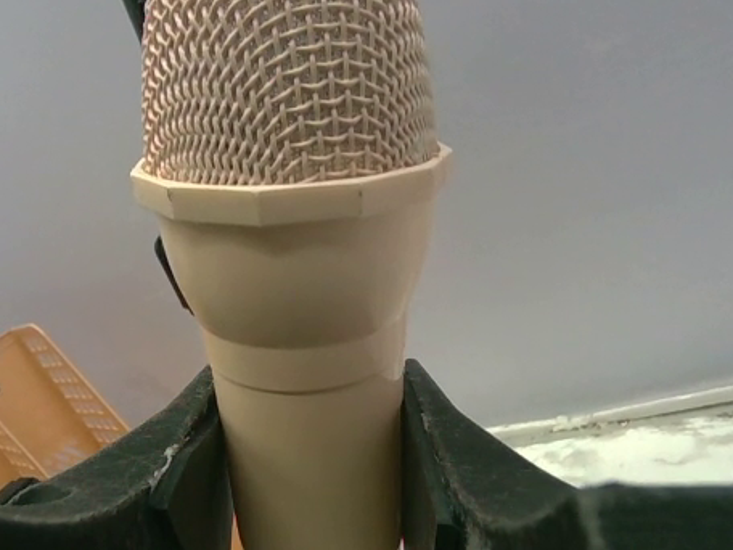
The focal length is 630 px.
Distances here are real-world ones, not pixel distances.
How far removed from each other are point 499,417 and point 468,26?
1.063 feet

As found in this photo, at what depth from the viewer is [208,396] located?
4.52 inches

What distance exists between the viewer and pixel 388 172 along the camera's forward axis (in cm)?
8.7

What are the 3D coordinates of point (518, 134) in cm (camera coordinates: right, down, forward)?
(10.9, -10.1, 46.1)

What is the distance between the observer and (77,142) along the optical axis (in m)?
0.57

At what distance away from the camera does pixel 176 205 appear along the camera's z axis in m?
0.08

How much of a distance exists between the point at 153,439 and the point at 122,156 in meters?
0.52

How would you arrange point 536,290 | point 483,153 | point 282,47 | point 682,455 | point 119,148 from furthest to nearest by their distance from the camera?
point 119,148, point 536,290, point 483,153, point 682,455, point 282,47

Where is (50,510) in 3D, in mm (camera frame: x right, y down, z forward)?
(-33, 25, 64)

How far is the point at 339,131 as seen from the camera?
0.09 metres

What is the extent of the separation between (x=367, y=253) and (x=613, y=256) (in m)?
0.44

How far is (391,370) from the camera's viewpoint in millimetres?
107

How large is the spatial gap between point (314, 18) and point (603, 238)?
44.1 cm

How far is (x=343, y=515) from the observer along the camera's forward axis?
11.2 cm

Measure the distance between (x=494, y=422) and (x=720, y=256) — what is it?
224 mm

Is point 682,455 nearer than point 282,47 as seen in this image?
No

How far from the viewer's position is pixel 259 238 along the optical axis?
84 millimetres

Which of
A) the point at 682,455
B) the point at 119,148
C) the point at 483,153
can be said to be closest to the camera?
the point at 682,455

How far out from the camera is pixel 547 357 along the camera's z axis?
546mm

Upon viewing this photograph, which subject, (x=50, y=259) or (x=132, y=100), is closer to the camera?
(x=132, y=100)

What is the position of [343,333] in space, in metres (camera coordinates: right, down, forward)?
(-0.004, 0.009, 0.096)

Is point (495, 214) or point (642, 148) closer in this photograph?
point (642, 148)
